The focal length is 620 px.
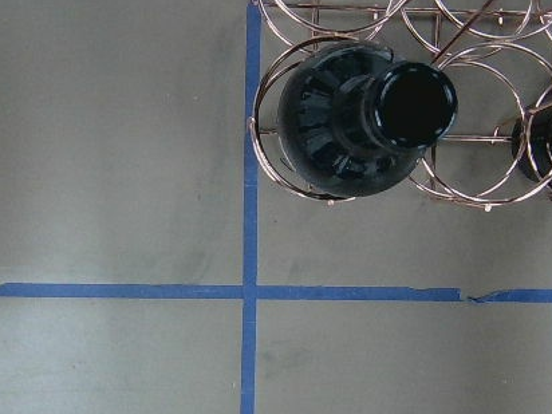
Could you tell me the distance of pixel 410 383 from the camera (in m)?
0.46

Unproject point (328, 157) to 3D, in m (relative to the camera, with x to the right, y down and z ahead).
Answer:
(0.024, -0.022, 0.280)

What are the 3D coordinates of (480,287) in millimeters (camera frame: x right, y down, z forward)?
(150, 59, 456)

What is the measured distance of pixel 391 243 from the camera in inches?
17.80

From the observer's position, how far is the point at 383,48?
29.0cm

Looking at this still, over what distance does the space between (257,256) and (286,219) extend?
1.33 inches

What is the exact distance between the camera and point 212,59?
0.44 m

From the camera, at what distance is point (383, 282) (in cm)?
45.3

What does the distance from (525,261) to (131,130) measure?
30.0 cm

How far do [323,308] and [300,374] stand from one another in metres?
0.05

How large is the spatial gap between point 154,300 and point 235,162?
0.376 ft

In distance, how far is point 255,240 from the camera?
447 millimetres

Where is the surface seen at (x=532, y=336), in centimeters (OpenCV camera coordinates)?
(19.0, 9.6, 45.9)

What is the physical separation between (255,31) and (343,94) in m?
0.21

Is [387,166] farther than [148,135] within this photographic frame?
No

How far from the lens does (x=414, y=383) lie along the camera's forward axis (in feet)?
1.50

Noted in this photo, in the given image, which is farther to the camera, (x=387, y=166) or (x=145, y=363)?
(x=145, y=363)

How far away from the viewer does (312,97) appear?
10.95 inches

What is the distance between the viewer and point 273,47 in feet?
1.45

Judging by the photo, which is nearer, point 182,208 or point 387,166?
point 387,166

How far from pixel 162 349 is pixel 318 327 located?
0.11m
